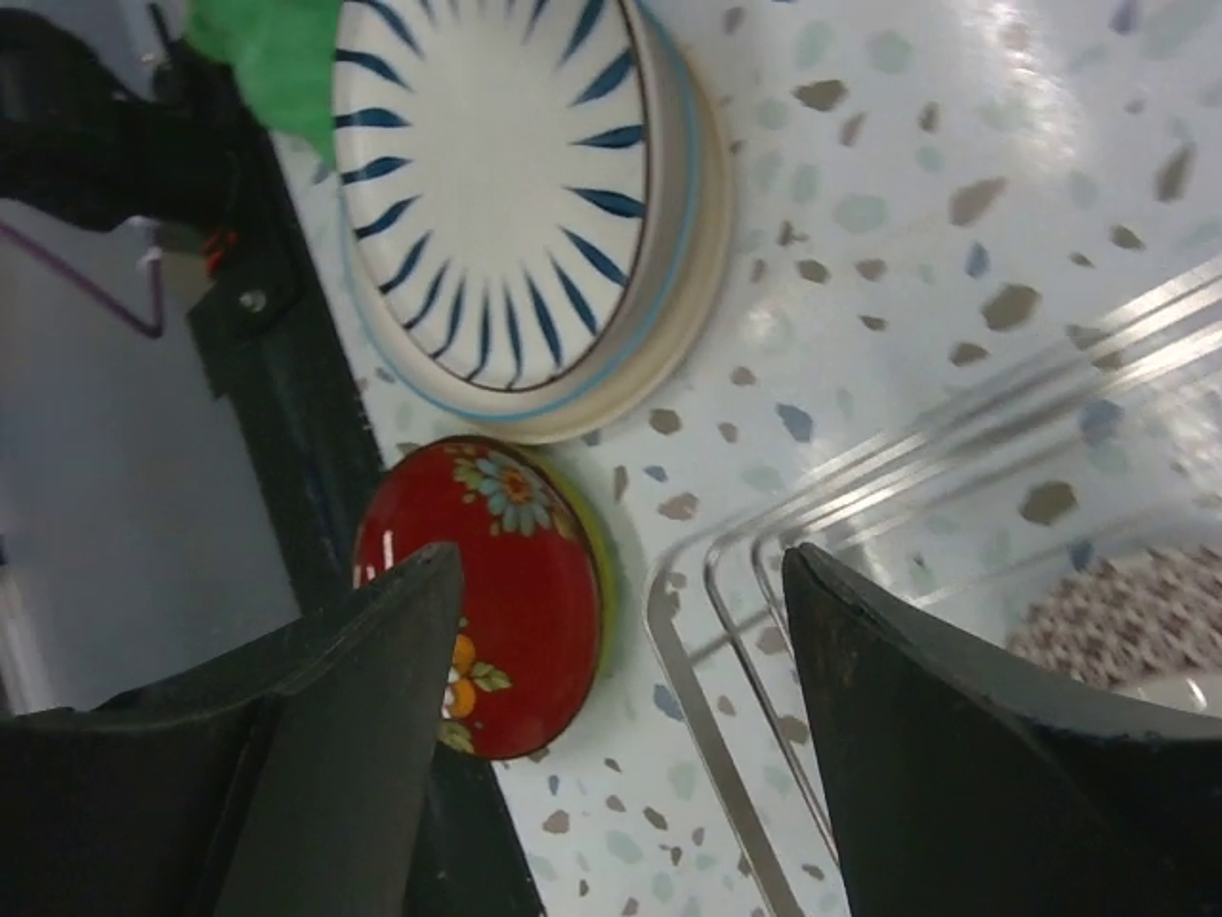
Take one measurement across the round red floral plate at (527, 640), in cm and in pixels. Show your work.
True size ≈ 15.3 cm
Edges: (414, 451), (563, 729)
Size in the image = √((563 − 414)² + (729 − 451)²) = 315 px
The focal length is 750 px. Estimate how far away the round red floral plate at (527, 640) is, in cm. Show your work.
Depth = focal length × true size / size in the image = 750 × 15.3 / 315 = 36.4 cm
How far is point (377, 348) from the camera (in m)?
0.39
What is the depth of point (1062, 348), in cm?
26.0
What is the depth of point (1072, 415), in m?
0.26
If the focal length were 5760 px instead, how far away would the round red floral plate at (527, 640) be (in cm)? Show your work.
Depth = focal length × true size / size in the image = 5760 × 15.3 / 315 = 279.8 cm
